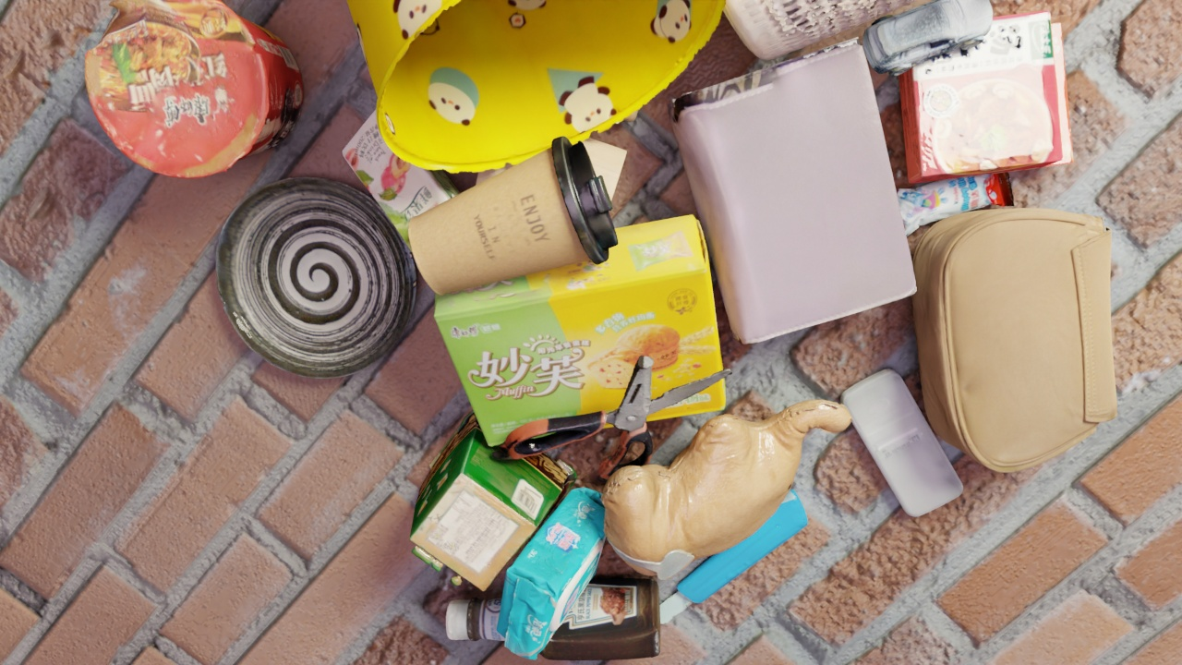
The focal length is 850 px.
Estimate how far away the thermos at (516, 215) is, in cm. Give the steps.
Edges: (408, 231), (616, 187)
Physical span across the view: about 15.1 cm
Span in the image = sqrt((616 - 408)^2 + (231 - 187)^2) = 213 px
Distance from the camera = focal length * physical span / span in the image = 850 * 15.1 / 213 = 60.3 cm
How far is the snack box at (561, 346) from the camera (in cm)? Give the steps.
Edges: (460, 381), (713, 283)
Physical span across the view: about 21.9 cm
Span in the image = sqrt((713 - 460)^2 + (381 - 283)^2) = 271 px
Distance from the camera = focal length * physical span / span in the image = 850 * 21.9 / 271 = 68.7 cm
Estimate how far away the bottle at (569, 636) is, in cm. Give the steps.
Edges: (444, 622), (659, 616)
Physical span across the view: about 19.8 cm
Span in the image = sqrt((659 - 444)^2 + (622 - 616)^2) = 215 px
Distance from the camera = focal length * physical span / span in the image = 850 * 19.8 / 215 = 78.3 cm
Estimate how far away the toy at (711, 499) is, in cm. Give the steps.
Edges: (608, 542), (848, 411)
Physical span across the view: about 23.4 cm
Span in the image = sqrt((848 - 608)^2 + (542 - 411)^2) = 273 px
Distance from the camera = focal length * physical span / span in the image = 850 * 23.4 / 273 = 72.9 cm
